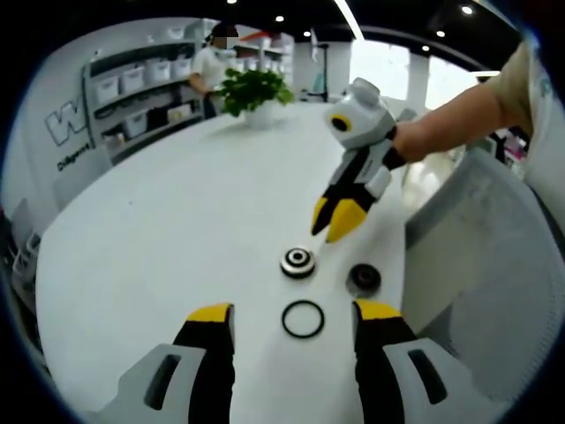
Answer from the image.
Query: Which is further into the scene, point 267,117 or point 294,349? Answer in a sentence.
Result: It would be point 267,117.
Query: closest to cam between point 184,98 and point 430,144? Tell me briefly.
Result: Should be point 430,144.
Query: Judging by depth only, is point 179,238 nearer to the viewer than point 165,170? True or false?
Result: True.
